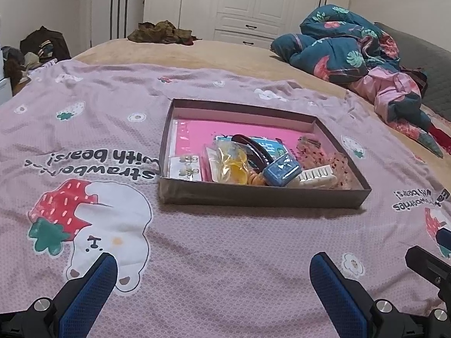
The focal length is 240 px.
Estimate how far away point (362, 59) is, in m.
0.868
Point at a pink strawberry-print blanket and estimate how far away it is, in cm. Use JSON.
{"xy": [213, 332], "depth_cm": 16.9}
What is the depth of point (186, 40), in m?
1.265
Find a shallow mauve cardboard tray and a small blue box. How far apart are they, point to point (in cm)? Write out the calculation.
Shallow mauve cardboard tray: at (174, 191), depth ≈ 26.8 cm
Small blue box: at (284, 169), depth ≈ 28.1 cm
Gap across the image ≈ 13.3 cm
Depth gap = 28.1 - 26.8 = 1.3 cm
Distance = √(gap across the image² + depth gap²) = √(13.3² + 1.3²) = 13.4 cm
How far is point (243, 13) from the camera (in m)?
2.063
